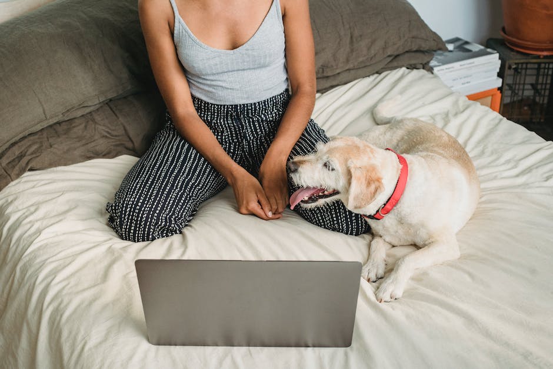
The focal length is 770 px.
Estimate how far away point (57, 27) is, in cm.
175.4
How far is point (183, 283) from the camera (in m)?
1.236
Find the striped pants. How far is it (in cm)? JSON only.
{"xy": [196, 178], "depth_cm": 162.4}
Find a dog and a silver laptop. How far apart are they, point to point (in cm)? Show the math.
Dog: at (395, 191), depth ≈ 145.3 cm
Silver laptop: at (249, 302), depth ≈ 124.2 cm
Offset in the image plane ≈ 31.8 cm
Depth offset = 145.3 - 124.2 = 21.1 cm
Distance = √(offset in the image plane² + depth offset²) = √(31.8² + 21.1²) = 38.2 cm
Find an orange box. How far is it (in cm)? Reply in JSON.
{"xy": [487, 98], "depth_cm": 237.5}
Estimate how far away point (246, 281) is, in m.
1.228
